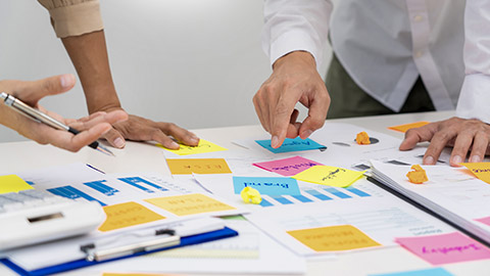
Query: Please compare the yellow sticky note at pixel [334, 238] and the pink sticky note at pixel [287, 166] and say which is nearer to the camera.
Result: The yellow sticky note
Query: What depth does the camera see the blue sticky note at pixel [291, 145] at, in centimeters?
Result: 110.2 centimeters
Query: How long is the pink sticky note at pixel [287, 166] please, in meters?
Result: 0.085 meters
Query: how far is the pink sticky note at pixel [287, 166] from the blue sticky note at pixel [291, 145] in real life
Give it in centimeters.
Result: 10.7 centimeters
